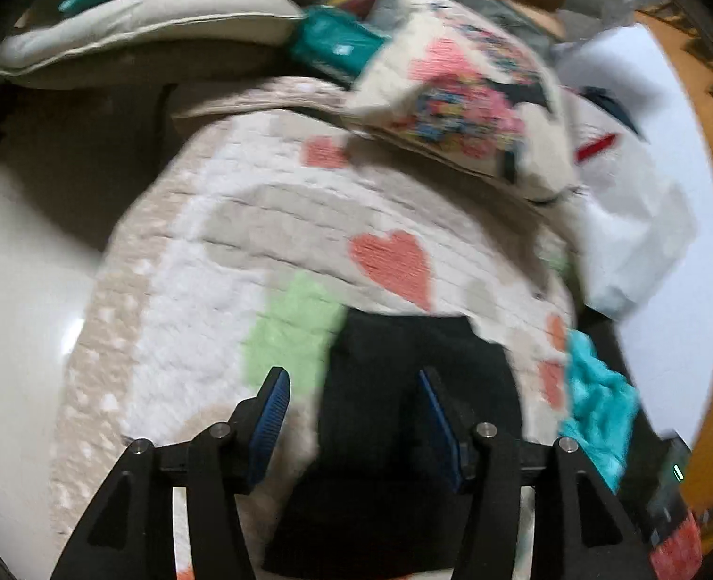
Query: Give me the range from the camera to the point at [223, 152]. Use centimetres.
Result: approximately 21.4 centimetres
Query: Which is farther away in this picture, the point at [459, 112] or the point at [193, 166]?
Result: the point at [459, 112]
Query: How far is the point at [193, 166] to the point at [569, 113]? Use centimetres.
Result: approximately 63.9 centimetres
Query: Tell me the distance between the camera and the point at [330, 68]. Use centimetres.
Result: approximately 26.7 centimetres
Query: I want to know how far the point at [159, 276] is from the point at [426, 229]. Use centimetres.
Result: approximately 25.6 centimetres
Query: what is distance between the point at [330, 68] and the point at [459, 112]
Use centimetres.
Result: approximately 15.9 centimetres
